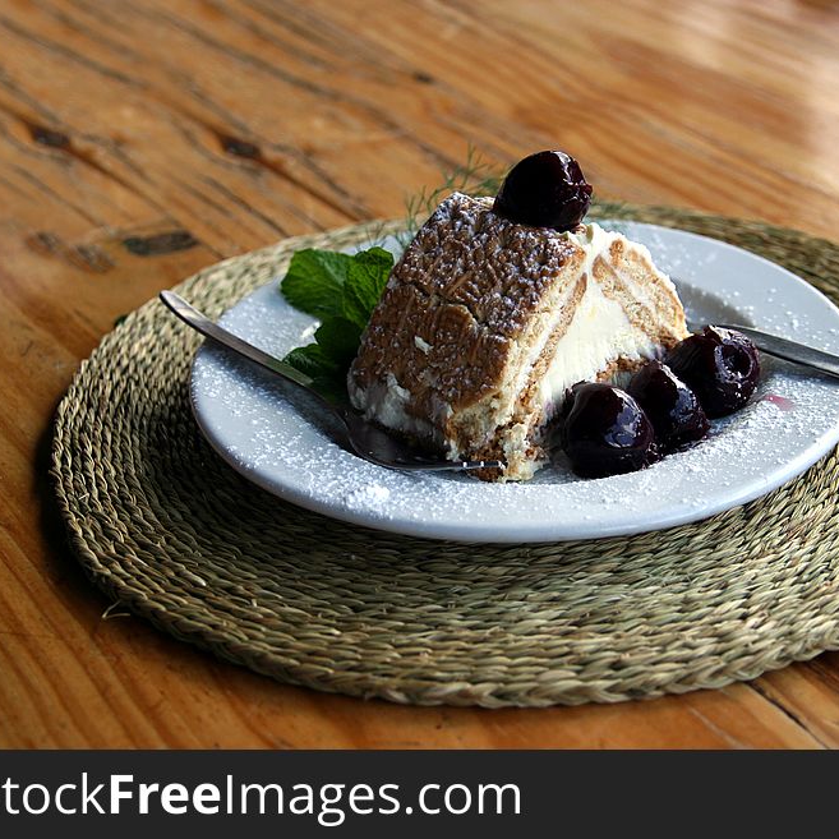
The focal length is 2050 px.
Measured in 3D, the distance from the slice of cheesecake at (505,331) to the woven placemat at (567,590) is 7.7cm.
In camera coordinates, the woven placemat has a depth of 52.6cm.
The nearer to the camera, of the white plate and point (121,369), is the white plate.
